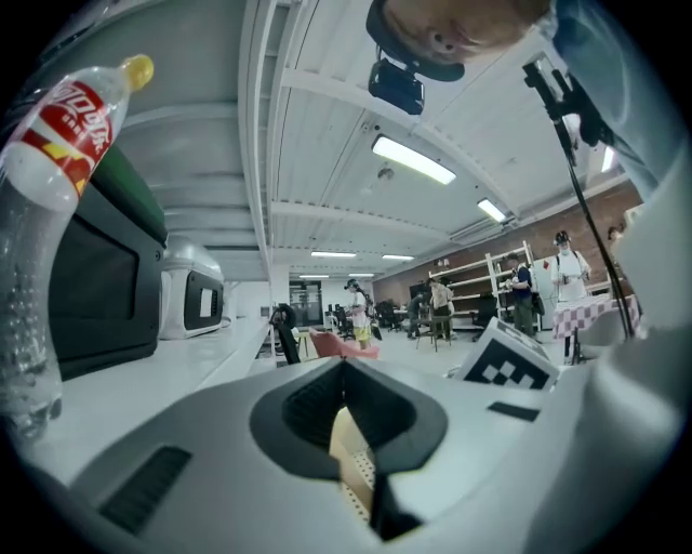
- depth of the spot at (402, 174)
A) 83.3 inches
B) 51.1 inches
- A
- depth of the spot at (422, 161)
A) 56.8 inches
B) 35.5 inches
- A
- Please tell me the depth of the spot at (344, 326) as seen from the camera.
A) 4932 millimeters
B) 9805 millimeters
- A
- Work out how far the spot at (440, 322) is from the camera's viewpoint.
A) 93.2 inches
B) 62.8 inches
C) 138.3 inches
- C
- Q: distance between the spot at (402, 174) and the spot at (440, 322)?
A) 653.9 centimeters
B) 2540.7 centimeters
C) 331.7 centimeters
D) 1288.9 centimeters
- C
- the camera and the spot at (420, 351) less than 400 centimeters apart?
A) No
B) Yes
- B
